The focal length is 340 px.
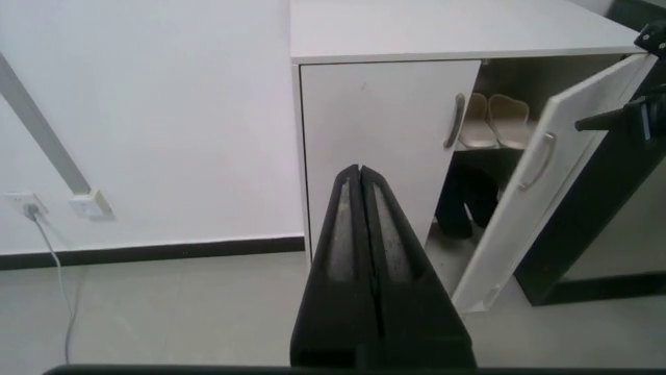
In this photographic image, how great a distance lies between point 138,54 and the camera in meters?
0.64

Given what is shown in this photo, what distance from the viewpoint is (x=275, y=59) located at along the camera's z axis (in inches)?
26.28

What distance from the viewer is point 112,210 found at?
0.90 m

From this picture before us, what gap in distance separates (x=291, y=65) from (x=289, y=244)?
73.0 centimetres

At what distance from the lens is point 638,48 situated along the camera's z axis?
0.44 m

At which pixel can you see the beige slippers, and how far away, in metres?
[494,119], 0.654 metres

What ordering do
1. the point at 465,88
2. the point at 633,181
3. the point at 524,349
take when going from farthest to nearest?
the point at 524,349 > the point at 633,181 > the point at 465,88

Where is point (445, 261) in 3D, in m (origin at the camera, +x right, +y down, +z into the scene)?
(0.303, 0.191, 0.916)

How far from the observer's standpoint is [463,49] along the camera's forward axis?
418 mm

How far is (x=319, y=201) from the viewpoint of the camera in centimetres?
55.8

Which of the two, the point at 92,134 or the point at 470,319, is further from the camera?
the point at 470,319

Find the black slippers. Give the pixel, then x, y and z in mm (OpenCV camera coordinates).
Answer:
[469, 198], at (313, 18, 782)

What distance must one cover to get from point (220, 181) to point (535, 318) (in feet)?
3.07

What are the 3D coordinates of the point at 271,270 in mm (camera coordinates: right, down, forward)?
(-185, 238, 1026)

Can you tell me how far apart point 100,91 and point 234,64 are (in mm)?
278

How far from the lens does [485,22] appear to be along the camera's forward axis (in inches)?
19.13

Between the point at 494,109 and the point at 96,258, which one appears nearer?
the point at 494,109

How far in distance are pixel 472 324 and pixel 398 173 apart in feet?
2.02

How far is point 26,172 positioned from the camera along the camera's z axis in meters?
0.80
